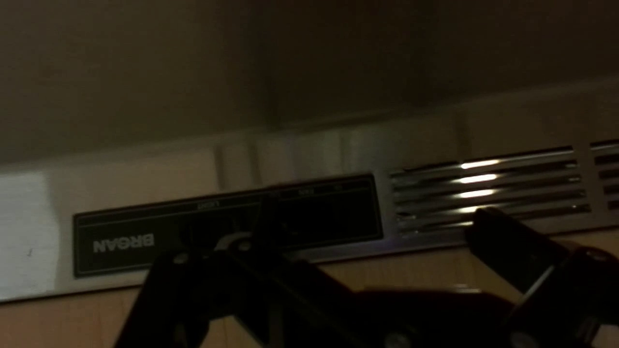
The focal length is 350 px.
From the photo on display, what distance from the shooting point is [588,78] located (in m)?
0.157

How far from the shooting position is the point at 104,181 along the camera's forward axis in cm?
16.9

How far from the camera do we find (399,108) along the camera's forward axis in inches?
6.34

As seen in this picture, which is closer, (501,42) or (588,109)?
(501,42)

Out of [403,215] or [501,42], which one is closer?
[501,42]

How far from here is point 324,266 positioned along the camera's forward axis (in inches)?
6.23

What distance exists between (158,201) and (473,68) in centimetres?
15.1

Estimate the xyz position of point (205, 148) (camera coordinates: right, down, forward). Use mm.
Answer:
(-50, -13, 167)

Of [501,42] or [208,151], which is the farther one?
[208,151]

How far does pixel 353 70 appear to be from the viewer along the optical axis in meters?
0.141

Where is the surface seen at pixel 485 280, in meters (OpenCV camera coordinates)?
(0.075, 0.046, 0.154)

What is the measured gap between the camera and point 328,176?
16.2 cm

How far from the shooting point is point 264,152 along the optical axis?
16.5 centimetres

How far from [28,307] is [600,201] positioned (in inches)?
10.29

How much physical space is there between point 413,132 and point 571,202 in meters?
0.073

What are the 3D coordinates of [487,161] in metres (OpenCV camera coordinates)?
(0.078, -0.006, 0.159)

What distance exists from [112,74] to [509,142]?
0.545ft

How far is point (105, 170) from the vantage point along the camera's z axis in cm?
16.9

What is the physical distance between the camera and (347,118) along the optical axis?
0.163m

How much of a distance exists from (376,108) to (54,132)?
14.2 cm

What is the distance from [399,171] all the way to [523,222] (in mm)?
58
